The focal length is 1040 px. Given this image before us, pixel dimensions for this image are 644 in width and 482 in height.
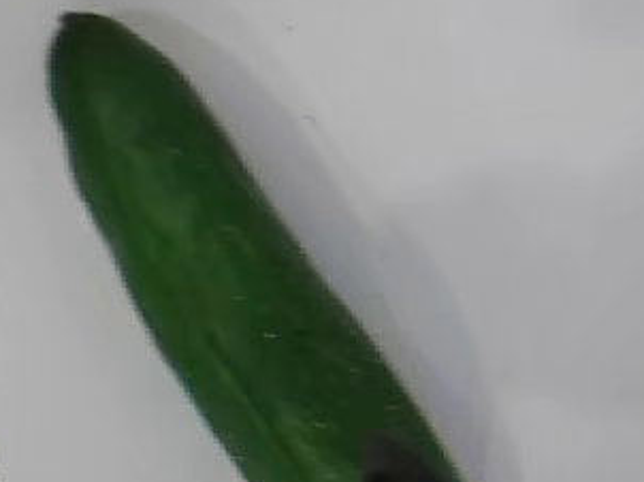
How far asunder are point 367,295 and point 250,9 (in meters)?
0.081

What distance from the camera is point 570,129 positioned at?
0.280 m

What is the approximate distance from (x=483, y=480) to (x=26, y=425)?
120mm

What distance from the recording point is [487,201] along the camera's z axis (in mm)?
277

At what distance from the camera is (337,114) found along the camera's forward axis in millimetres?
278

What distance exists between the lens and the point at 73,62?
0.232 m

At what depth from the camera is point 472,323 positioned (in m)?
0.276

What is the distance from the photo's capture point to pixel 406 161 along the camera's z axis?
0.909ft

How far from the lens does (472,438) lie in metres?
0.277

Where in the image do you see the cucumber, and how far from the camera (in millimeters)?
[222, 316], 218 millimeters

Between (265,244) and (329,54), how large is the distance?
75 millimetres

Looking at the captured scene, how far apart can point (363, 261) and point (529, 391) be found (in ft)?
0.176

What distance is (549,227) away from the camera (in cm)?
27.8

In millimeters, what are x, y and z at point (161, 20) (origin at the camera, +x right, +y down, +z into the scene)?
(-43, -59, 277)

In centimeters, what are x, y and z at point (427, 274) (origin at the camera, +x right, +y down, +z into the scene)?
(2.7, 0.9, 27.6)
